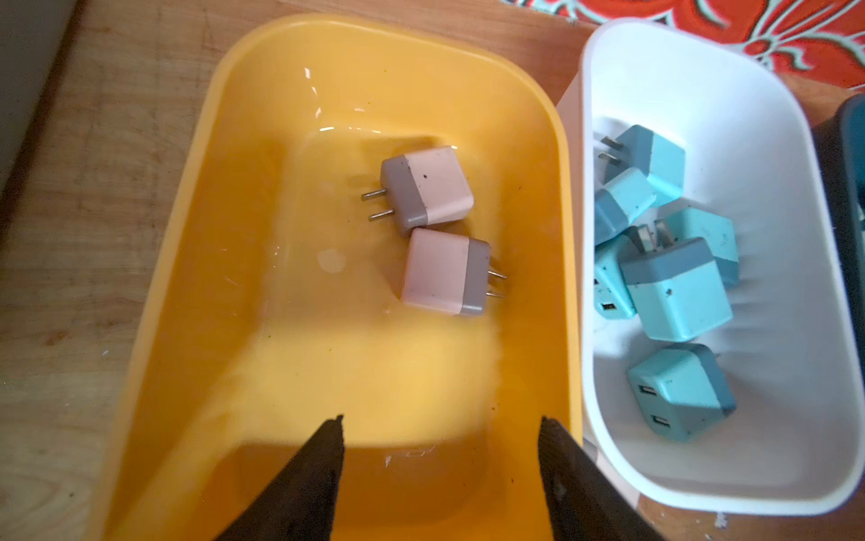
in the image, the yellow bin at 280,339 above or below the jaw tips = above
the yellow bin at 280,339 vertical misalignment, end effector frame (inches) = 0.9 down
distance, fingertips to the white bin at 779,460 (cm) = 19.5
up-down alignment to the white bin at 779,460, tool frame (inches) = 2.8 down
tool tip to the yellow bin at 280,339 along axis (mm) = 68
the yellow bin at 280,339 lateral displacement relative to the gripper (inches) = 3.4 to the left
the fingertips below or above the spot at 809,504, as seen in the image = above
